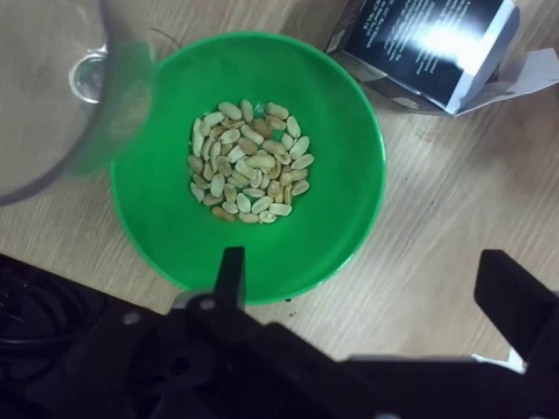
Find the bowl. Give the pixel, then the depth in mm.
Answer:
(331,174), 292 mm

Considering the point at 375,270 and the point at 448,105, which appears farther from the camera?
the point at 375,270

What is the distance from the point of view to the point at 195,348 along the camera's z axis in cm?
11.2

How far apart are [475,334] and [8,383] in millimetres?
375

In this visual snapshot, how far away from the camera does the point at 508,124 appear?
31.7 centimetres

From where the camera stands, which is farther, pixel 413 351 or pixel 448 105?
pixel 413 351

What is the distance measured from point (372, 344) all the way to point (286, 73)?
0.742ft

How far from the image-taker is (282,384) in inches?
3.21

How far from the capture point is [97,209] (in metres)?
0.310

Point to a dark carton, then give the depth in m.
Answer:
(419,46), 0.236 m

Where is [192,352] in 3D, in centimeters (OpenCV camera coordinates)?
(-2.3, 3.8, 11.3)

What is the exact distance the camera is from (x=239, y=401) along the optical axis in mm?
98

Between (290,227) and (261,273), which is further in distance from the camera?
(290,227)

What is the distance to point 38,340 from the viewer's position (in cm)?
35.5

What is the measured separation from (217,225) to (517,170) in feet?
0.760

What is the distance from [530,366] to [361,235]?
17.6 cm

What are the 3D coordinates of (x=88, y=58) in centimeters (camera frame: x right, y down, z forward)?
(-12.6, -10.0, 28.5)

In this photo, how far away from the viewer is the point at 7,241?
0.310 meters

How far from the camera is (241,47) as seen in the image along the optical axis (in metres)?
0.239
